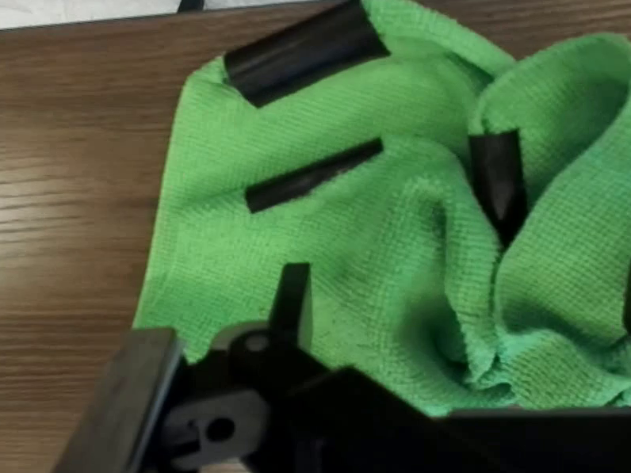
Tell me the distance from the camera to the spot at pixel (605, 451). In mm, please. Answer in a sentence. The depth of the spot at pixel (605, 451) is 84 mm.
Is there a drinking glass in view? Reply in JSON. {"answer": "no"}
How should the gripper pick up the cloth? Pinch a raised fold, then lift gently.
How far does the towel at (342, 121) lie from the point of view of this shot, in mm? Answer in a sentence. The towel at (342, 121) has a depth from the camera of 212 mm.
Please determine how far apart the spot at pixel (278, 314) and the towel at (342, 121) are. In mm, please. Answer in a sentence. The spot at pixel (278, 314) and the towel at (342, 121) are 102 mm apart.
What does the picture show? A crumpled green cloth with several black strips on it lies on a brown wood-grain surface, with part of a dark gripper in the foreground.
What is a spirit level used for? It shows whether a surface is perfectly horizontal or vertical.
